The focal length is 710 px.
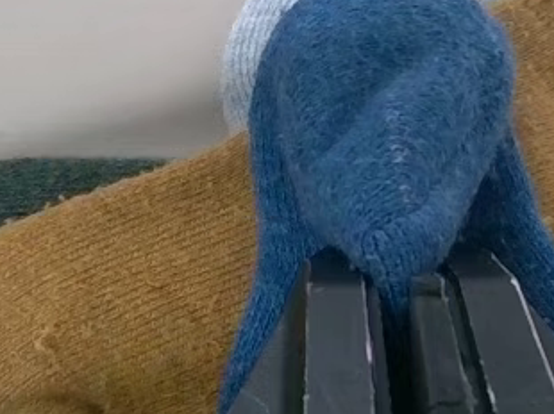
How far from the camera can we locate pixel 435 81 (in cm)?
9.0

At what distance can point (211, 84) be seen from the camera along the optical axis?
0.129 meters

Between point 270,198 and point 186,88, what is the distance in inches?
1.55

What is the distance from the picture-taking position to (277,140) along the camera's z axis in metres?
0.099

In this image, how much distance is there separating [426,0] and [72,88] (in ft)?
0.209

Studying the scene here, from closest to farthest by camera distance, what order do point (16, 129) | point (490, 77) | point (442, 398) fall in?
point (442, 398)
point (490, 77)
point (16, 129)

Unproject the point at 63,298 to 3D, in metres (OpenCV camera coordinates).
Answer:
(-0.028, 0.012, 0.096)

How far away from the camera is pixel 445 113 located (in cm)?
8.8

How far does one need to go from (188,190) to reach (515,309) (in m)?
0.051

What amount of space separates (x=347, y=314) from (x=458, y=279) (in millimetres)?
14

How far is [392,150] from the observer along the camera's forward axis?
0.084 m

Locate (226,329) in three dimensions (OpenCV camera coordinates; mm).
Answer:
(-7, 17, 100)

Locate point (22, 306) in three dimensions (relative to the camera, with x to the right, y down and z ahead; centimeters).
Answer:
(-3.3, 1.3, 9.4)

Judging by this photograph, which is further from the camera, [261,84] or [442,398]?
[261,84]

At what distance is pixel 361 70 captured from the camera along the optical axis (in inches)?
3.62

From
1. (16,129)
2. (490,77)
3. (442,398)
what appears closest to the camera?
(442,398)

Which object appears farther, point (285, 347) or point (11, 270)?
point (11, 270)

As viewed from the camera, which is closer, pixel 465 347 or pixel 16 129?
pixel 465 347

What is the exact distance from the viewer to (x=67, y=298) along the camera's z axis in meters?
0.096

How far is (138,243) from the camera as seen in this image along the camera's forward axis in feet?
0.331

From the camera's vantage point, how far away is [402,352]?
0.074m
